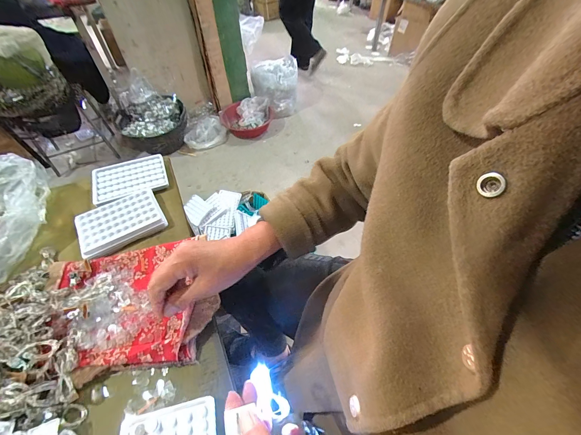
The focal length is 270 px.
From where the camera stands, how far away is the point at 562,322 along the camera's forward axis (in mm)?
120

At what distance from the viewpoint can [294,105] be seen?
6.310 ft

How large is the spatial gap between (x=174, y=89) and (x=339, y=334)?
192.0cm

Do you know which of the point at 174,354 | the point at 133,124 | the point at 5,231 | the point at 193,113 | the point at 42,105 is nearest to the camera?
the point at 174,354

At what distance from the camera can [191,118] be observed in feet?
5.781

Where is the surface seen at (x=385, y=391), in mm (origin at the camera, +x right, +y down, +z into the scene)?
(64, 116, 177)

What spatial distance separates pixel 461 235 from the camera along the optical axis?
0.422ft

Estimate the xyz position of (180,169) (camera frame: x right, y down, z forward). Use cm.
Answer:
(-66.2, -29.0, 159.2)

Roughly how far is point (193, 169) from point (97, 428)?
1.447 meters

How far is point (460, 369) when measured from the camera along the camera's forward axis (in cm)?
16.8

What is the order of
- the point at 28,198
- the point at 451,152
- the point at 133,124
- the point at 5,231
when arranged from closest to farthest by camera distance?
the point at 451,152
the point at 5,231
the point at 28,198
the point at 133,124

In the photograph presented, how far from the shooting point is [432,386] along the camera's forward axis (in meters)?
0.174

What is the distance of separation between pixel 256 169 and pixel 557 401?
1.536m

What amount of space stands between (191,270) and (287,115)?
1.805 m

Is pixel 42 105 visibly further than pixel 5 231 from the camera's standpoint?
Yes

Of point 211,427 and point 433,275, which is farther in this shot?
point 211,427

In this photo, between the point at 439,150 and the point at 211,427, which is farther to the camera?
the point at 211,427

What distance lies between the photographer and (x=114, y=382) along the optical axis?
315mm

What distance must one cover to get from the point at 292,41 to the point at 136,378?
7.582 feet

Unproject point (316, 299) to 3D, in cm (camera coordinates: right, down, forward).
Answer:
(4.5, 14.3, 46.2)

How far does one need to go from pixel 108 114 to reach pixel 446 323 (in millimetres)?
2369

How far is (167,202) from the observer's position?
0.489 metres

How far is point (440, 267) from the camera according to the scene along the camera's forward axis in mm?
185
